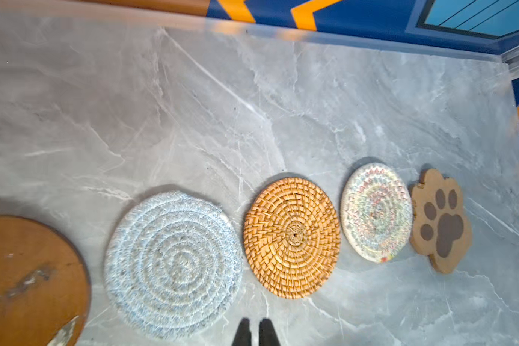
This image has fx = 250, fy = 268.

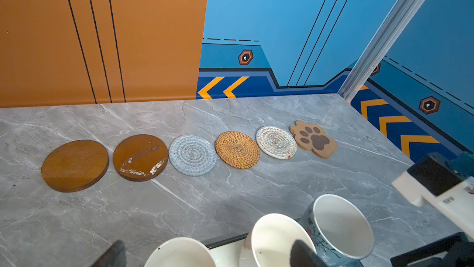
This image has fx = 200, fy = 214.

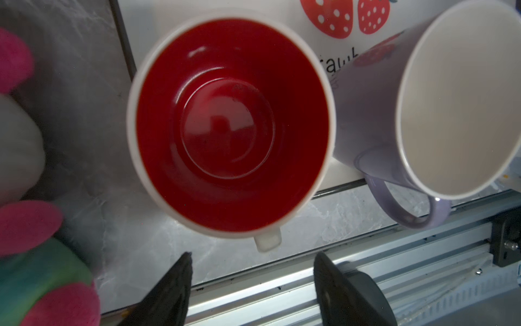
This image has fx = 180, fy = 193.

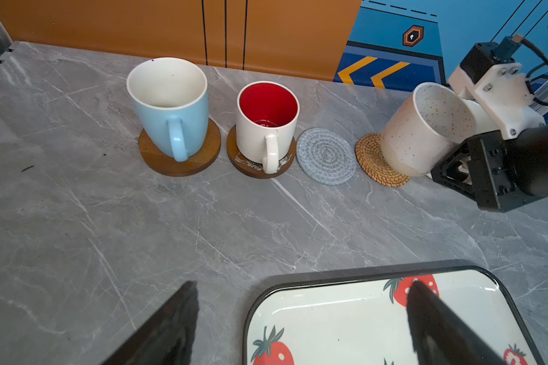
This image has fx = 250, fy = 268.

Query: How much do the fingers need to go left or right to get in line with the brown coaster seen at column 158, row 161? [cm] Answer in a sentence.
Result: That's 19 cm left.
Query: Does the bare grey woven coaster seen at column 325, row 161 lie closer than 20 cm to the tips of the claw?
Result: no
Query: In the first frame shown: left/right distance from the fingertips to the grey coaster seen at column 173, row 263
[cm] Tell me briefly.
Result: Estimate: 6 cm left.
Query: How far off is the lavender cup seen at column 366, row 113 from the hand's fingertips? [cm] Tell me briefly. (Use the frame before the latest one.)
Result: About 10 cm straight-line.
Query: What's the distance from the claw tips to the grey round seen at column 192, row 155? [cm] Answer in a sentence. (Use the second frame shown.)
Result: Distance is 36 cm.
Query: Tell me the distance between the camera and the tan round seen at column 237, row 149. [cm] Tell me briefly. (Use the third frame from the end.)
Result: Roughly 48 cm.
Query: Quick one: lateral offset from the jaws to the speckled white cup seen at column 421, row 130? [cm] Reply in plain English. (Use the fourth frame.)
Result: For the speckled white cup seen at column 421, row 130: 14 cm right.
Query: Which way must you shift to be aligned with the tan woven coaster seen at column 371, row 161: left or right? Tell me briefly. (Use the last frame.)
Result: From what I can see, right.
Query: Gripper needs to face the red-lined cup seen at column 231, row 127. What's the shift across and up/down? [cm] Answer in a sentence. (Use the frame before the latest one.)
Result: 2 cm left and 4 cm up should do it.
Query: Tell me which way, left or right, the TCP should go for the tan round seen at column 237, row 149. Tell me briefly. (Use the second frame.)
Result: My answer: right.
